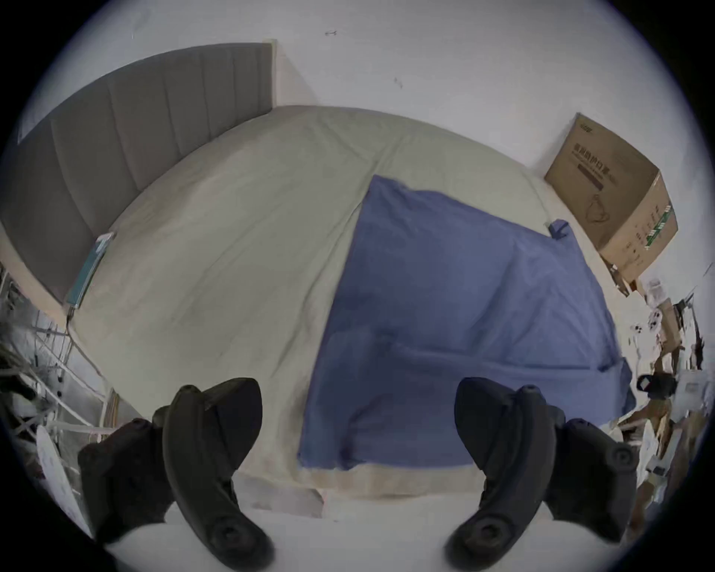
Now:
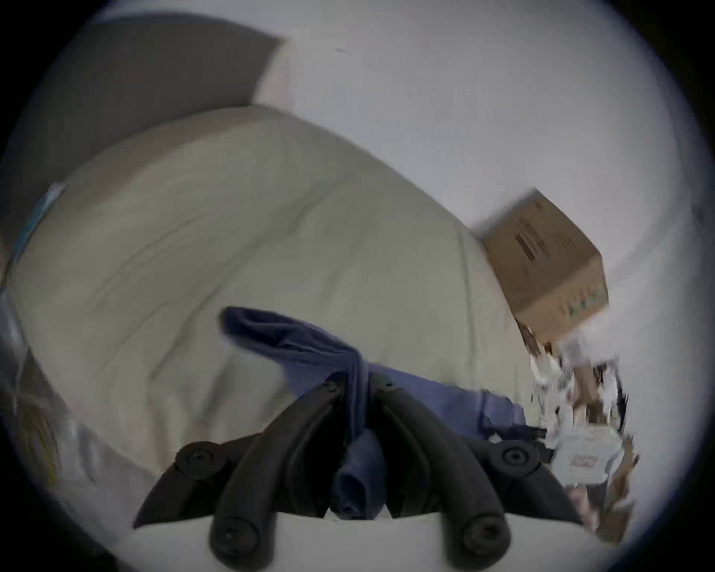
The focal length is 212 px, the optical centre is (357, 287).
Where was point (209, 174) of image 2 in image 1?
[269, 168]
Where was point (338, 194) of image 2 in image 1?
[403, 157]
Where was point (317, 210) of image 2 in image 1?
[391, 174]
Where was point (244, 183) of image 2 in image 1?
[309, 166]
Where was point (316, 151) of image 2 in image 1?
[360, 126]
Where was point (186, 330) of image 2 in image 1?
[301, 314]
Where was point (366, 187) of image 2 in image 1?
[424, 146]
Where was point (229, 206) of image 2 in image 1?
[304, 188]
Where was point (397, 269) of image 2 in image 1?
[487, 215]
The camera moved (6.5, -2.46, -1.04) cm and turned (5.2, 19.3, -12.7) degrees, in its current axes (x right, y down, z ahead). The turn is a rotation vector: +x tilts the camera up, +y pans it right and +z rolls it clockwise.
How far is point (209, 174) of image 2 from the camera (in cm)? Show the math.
In image 1: (269, 168)
Lens distortion: too large to triangulate
Depth by eye ≈ 32.2 cm
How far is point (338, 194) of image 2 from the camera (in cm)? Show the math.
In image 1: (403, 157)
Lens distortion: too large to triangulate
Depth by eye ≈ 51.8 cm
